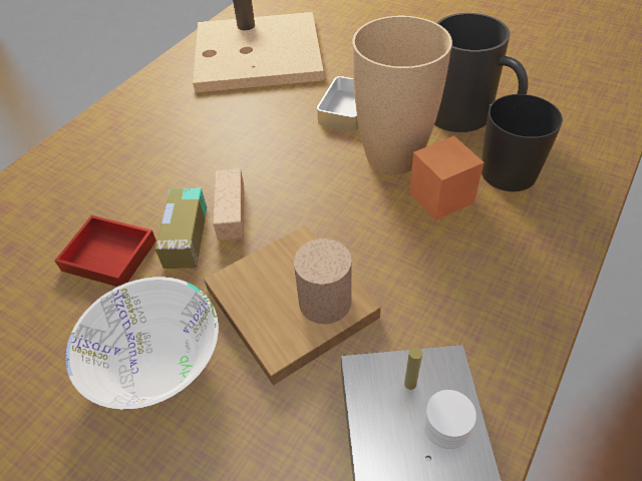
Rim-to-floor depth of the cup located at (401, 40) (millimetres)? 138 mm
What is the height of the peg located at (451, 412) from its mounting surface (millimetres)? 23 mm
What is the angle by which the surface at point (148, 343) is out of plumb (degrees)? 90 degrees
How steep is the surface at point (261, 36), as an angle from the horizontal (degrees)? 0 degrees
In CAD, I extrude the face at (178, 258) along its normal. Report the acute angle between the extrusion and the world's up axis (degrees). 90 degrees
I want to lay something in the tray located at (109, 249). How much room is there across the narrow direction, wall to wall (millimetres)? 56 mm
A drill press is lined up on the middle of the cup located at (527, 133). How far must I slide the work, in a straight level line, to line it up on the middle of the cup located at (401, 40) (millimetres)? 127 mm
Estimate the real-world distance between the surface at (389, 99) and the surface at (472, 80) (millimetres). 135 mm
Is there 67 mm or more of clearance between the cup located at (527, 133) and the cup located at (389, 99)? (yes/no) no
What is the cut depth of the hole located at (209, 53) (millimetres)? 10 mm
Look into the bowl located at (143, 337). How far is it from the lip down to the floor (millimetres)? 37 mm
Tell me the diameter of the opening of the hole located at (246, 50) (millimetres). 19 mm
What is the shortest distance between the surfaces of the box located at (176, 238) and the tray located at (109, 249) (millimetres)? 14 mm
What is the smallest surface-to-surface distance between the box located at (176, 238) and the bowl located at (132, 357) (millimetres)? 41 mm
